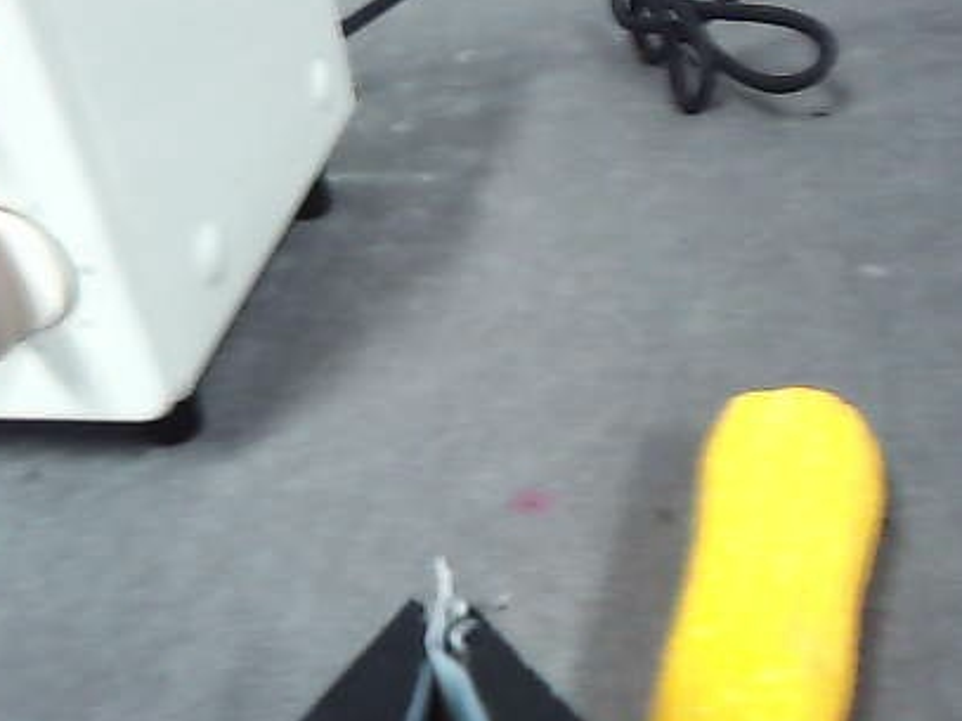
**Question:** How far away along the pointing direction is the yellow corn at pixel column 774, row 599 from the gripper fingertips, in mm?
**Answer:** 77 millimetres

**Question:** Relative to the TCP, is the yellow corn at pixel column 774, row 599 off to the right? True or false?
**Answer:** true

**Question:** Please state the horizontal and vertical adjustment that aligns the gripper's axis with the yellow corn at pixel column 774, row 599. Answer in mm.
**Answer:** 69 millimetres right, 42 millimetres down

